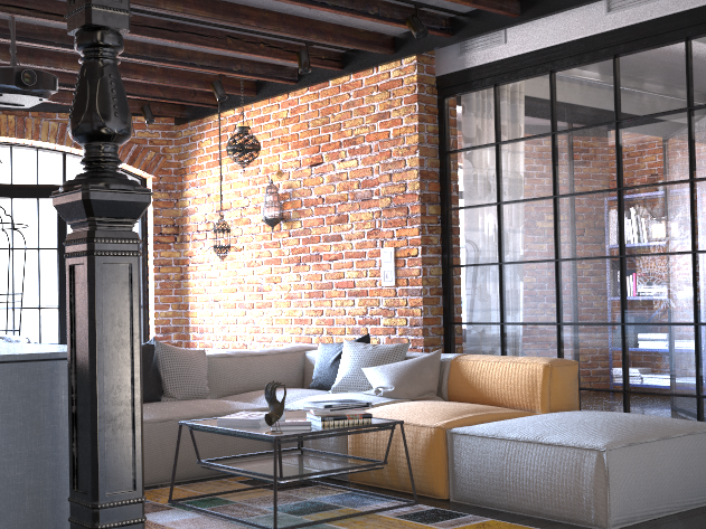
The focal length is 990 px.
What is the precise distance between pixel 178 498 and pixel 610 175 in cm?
296

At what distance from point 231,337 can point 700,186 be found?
407 cm

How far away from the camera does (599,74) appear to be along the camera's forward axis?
5.77 meters

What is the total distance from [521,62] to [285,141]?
2115 mm

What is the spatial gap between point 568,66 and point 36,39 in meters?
3.21

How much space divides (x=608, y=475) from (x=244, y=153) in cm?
401

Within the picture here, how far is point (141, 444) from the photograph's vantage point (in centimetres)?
252

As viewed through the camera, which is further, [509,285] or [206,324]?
[206,324]

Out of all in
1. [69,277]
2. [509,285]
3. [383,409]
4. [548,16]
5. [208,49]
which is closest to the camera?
[69,277]

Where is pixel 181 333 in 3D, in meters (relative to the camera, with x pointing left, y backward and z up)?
(1.51, -8.67, -0.61)

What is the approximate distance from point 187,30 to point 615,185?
8.97ft

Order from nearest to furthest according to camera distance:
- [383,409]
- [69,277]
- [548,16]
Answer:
[69,277], [383,409], [548,16]

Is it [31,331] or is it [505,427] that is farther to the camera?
[31,331]

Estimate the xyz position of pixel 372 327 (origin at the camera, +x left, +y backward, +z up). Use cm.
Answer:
(-13, -685, -43)

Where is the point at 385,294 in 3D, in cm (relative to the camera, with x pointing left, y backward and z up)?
(-22, -675, -20)

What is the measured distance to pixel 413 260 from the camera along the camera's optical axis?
6.56m

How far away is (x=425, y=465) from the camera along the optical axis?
4.85 m

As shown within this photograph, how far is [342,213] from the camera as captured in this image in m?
7.09

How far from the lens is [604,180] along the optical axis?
18.8 feet

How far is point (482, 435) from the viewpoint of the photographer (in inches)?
183

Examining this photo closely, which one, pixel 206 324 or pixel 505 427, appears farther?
pixel 206 324

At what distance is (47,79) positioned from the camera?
553cm

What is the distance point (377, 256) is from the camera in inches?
268
